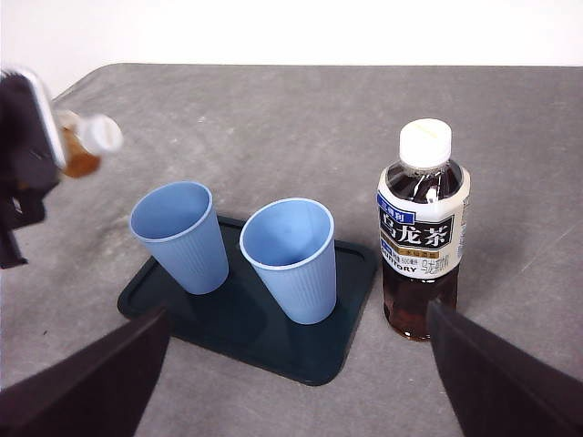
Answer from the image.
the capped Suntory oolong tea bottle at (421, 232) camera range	27.3 cm
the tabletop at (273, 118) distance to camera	67.9 cm
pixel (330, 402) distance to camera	35.3 cm
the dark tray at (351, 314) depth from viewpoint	40.1 cm
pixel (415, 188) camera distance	26.2 cm
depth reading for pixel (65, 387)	7.7 cm
